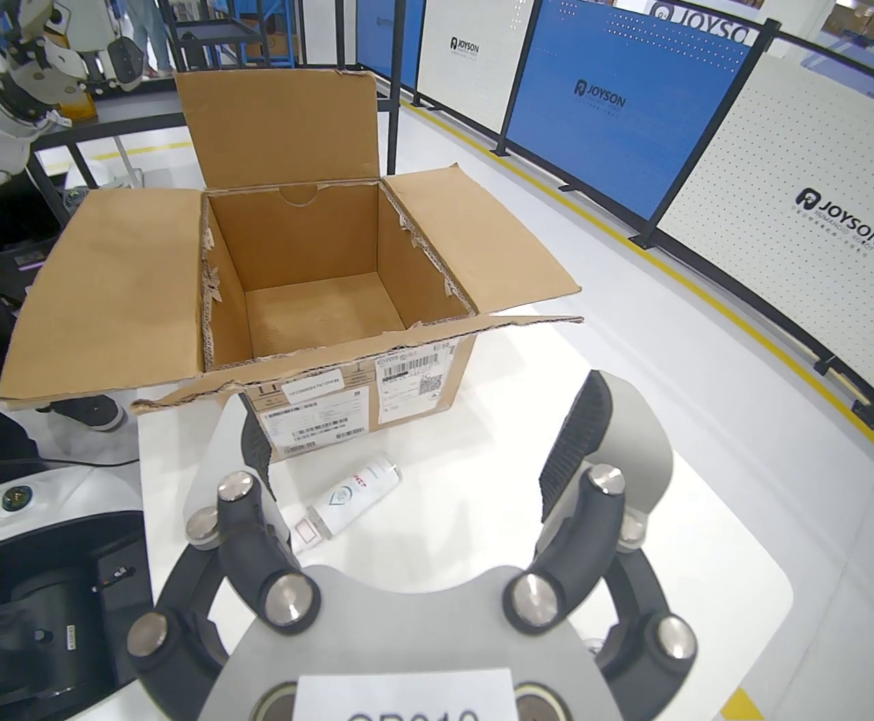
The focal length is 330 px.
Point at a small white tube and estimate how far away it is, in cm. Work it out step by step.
Location: (351, 496)
Edge pixels: (331, 489), (354, 520)
Span in the image = √((354 - 331)² + (520 - 489)²) = 39 px
True span ≈ 3.9 cm
Depth = focal length × true span / span in the image = 330 × 3.9 / 39 = 33.0 cm
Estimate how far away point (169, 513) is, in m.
0.31
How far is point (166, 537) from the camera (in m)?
0.30
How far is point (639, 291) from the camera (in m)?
1.73
